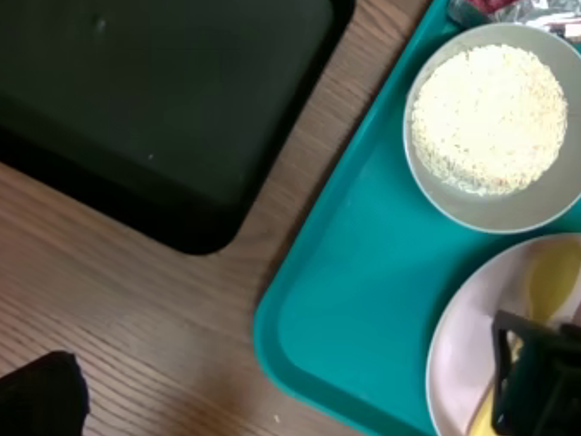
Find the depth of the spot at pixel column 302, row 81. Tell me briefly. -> Somewhere near 0.351 metres.
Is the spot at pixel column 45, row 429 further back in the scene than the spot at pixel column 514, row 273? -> no
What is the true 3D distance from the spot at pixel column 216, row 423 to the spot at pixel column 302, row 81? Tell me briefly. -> approx 0.234 metres
